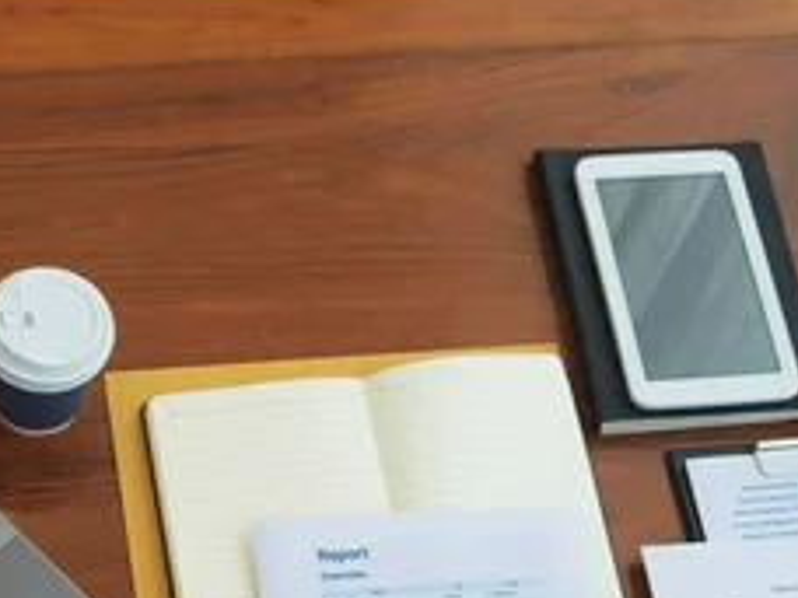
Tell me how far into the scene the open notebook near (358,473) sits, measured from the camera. 1.70 meters.
